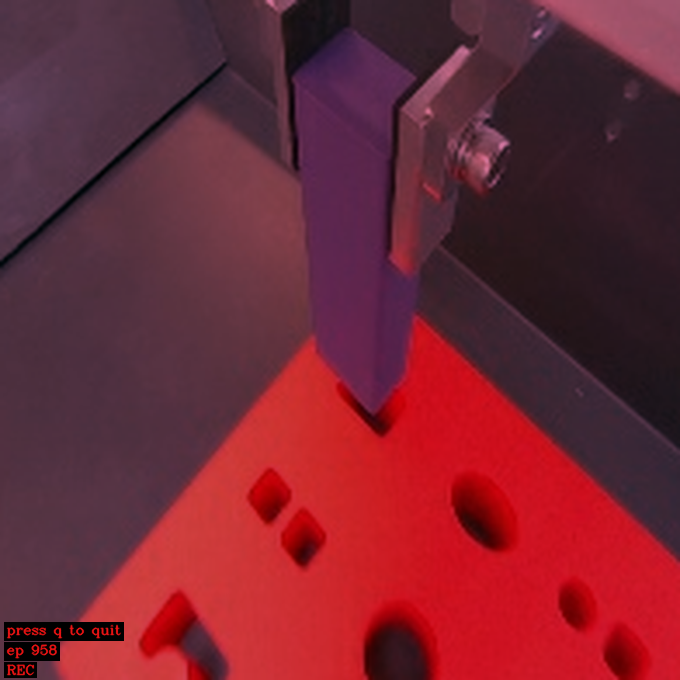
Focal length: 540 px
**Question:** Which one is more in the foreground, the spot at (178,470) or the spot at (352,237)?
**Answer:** spot at (352,237)

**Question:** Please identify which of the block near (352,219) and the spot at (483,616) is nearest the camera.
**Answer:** block near (352,219)

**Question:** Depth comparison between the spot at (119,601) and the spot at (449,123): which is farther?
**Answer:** spot at (119,601)

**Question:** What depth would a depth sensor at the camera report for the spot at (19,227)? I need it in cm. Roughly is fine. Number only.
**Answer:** 41

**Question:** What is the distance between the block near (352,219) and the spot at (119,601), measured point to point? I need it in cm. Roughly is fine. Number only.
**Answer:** 21

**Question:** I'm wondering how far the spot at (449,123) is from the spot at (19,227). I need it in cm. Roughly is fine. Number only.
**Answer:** 41

